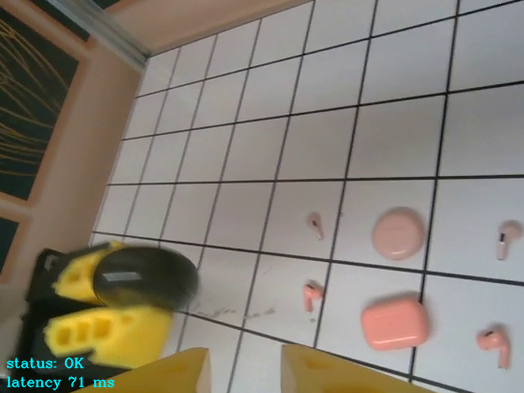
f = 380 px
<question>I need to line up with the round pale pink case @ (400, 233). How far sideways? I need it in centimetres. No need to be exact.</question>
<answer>Right 16 cm</answer>
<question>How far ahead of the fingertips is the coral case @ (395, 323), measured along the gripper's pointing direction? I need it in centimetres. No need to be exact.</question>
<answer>21 cm</answer>
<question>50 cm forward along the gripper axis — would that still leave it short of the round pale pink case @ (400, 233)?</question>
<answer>Nope</answer>
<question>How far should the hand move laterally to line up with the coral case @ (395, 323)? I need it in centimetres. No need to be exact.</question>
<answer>Right 15 cm</answer>
